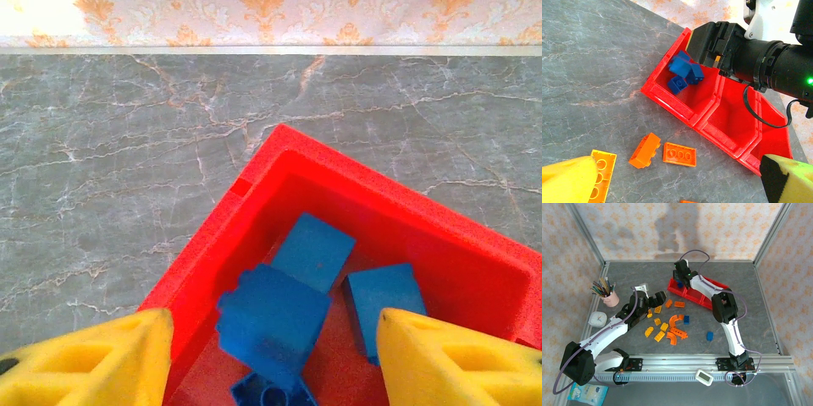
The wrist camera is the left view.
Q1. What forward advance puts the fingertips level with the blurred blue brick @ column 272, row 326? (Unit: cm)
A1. 3.3 cm forward.

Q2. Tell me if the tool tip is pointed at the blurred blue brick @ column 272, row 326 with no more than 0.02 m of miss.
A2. No.

